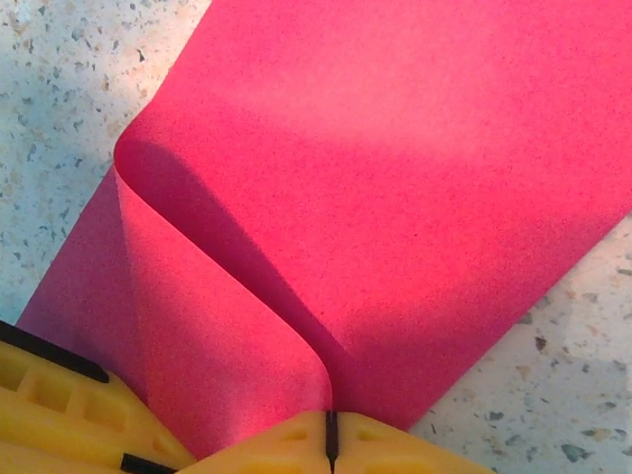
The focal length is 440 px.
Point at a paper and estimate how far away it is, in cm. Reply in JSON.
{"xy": [391, 168], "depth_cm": 8.6}
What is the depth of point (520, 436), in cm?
8.4
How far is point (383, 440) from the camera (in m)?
0.076
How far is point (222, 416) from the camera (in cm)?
9.9
